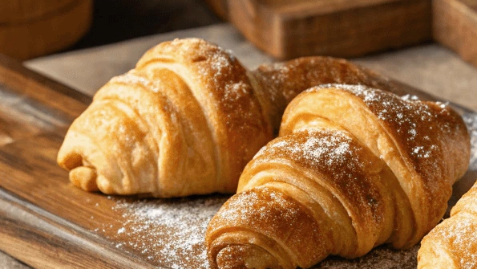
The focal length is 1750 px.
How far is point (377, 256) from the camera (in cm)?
74.2
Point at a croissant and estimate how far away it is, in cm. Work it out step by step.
Position in the image: (188, 120)
Edge pixels: (58, 161), (355, 65)
Apparent size = √((355 - 58)² + (161 - 65)²) = 312 px
Real size ≈ 13.7 cm
Depth = focal length × real size / apparent size = 1750 × 13.7 / 312 = 76.8 cm
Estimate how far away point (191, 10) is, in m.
1.03
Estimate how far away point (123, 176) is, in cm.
76.2
